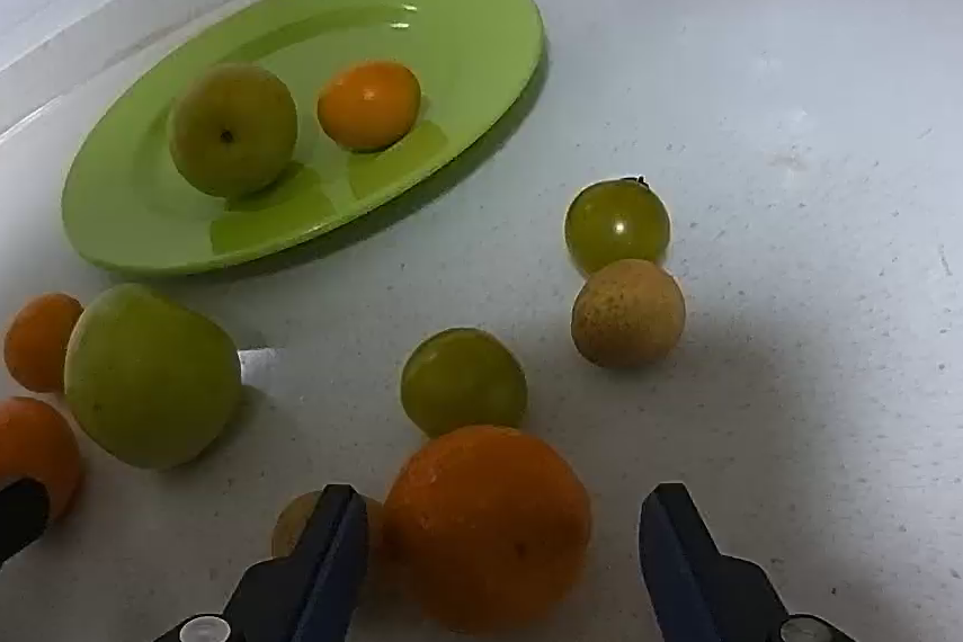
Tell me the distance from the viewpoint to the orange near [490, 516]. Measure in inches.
Maybe 4.6 inches.
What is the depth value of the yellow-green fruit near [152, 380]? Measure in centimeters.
Depth: 15.3 centimeters.
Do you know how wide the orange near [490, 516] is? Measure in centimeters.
I'd put it at 3.8 centimeters.
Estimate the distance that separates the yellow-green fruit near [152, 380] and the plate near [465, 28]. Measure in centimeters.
That's roughly 20.4 centimeters.
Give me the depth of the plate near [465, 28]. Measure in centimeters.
Roughly 28.4 centimeters.
